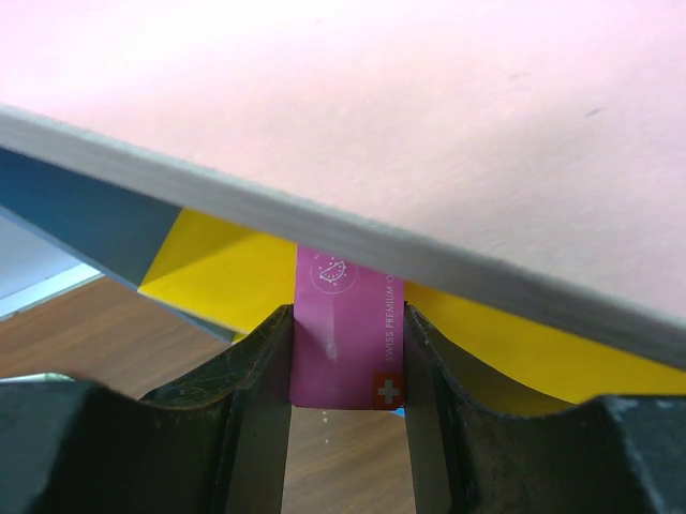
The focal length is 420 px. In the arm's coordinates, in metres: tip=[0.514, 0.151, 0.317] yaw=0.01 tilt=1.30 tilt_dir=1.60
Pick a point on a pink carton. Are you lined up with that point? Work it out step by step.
Pink carton: pixel (348, 304)
Spot straight below the gripper: (347, 314)
Gap right in the image ≈ 0.002 m
Gap up in the image ≈ -0.005 m (measured parallel to the ground, though from here the point appears above the landing spot)
Image right, in the arm's axes = (cos(yaw), sin(yaw)) = (cos(0.01), sin(0.01)) = (1.000, 0.010)
Image up, in the arm's axes = (-sin(yaw), cos(yaw)) = (-0.010, 1.000)
Move = gap right × image right + gap up × image up = 0.002 × (1.000, 0.010) + (-0.005) × (-0.010, 1.000) = (0.002, -0.005) m
Target = tip + move = (0.514, 0.151) + (0.002, -0.005) = (0.516, 0.146) m
Length of the move = √(0.002² + (-0.005)²) = 0.005 m
Lined up (within 0.02 m)? 0.005 < 0.02, so yes
